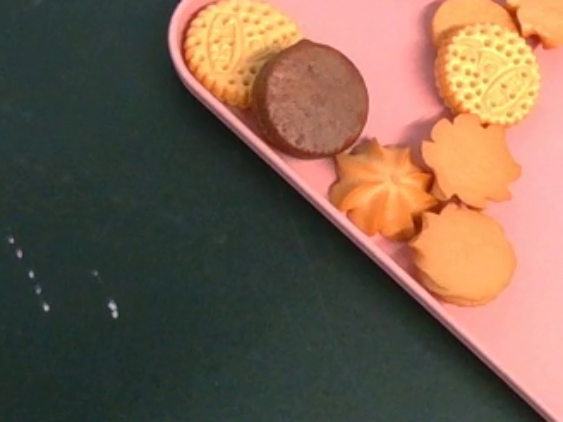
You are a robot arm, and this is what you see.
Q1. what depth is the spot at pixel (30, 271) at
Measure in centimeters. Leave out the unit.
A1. 26.9

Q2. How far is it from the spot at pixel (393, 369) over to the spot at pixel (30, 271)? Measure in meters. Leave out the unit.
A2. 0.126

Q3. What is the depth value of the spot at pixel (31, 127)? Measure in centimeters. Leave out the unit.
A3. 29.0

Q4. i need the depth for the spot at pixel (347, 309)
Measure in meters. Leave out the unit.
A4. 0.275

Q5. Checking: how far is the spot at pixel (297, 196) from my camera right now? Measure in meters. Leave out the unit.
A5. 0.291

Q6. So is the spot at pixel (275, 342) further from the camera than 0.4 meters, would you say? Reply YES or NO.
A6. NO.

